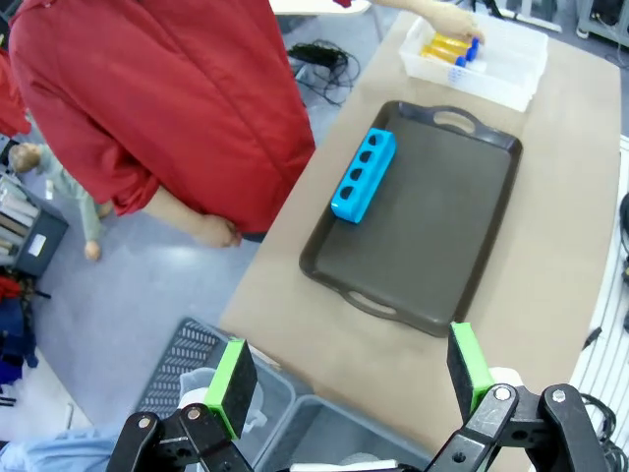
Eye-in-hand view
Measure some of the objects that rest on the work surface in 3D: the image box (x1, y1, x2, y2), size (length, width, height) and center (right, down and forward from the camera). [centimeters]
1. dark brown tray: [300, 102, 522, 336], [42.1, 28.4, 1.8], [18.6, -6.3, 59.9] cm

